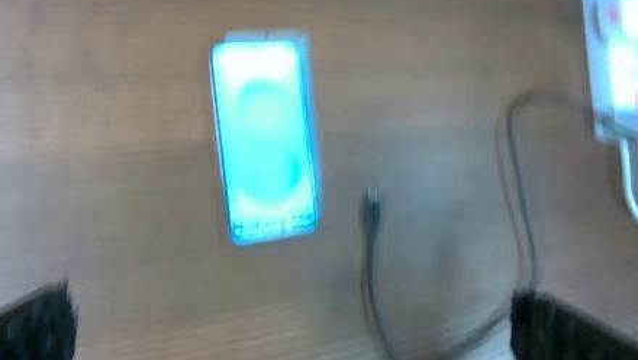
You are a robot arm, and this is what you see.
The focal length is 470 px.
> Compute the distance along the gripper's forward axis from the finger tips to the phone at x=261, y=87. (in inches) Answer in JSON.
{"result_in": 10.7}
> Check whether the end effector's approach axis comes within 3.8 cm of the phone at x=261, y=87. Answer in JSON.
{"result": false}
